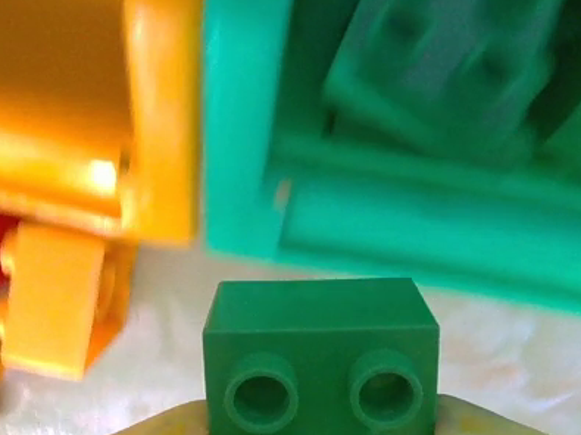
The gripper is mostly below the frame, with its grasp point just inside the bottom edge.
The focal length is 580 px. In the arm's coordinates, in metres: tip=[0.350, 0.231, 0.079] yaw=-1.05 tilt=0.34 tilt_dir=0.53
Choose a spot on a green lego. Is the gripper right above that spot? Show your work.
Green lego: at (321, 388)
Where the gripper would land: (320, 429)
Gap right in the image ≈ 0.001 m
Gap up in the image ≈ 0.013 m
Image right, in the arm's axes = (cos(yaw), sin(yaw)) = (cos(-1.05), sin(-1.05)) = (0.498, -0.867)
Image up, in the arm's axes = (-sin(yaw), cos(yaw)) = (0.867, 0.498)
Move = gap right × image right + gap up × image up = 0.001 × (0.498, -0.867) + 0.013 × (0.867, 0.498) = (0.012, 0.006) m
Target = tip + move = (0.350, 0.231) + (0.012, 0.006) = (0.362, 0.237) m
Length of the move = √(0.012² + 0.006²) = 0.013 m
Lined up (within 0.02 m)? 0.013 < 0.02, so yes
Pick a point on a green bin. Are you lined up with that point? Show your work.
Green bin: at (453, 212)
Where the gripper would land: (320, 429)
Gap right in the image ≈ 0.026 m
Gap up in the image ≈ 0.032 m
Image right, in the arm's axes = (cos(yaw), sin(yaw)) = (cos(-1.05), sin(-1.05)) = (0.498, -0.867)
Image up, in the arm's axes = (-sin(yaw), cos(yaw)) = (0.867, 0.498)
Move = gap right × image right + gap up × image up = 0.026 × (0.498, -0.867) + 0.032 × (0.867, 0.498) = (0.041, -0.007) m
Target = tip + move = (0.350, 0.231) + (0.041, -0.007) = (0.391, 0.224) m
Length of the move = √(0.041² + (-0.007)²) = 0.042 m
Lined up (within 0.02 m)? 0.042 ≥ 0.02, so no
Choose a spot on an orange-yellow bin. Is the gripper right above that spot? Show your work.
Orange-yellow bin: at (12, 28)
Where the gripper would land: (320, 429)
Gap right in the image ≈ -0.076 m
Gap up in the image ≈ 0.078 m
Image right, in the arm's axes = (cos(yaw), sin(yaw)) = (cos(-1.05), sin(-1.05)) = (0.498, -0.867)
Image up, in the arm's axes = (-sin(yaw), cos(yaw)) = (0.867, 0.498)
Move = gap right × image right + gap up × image up = -0.076 × (0.498, -0.867) + 0.078 × (0.867, 0.498) = (0.030, 0.105) m
Target = tip + move = (0.350, 0.231) + (0.030, 0.105) = (0.380, 0.336) m
Length of the move = √(0.030² + 0.105²) = 0.109 m
Lined up (within 0.02 m)? 0.109 ≥ 0.02, so no
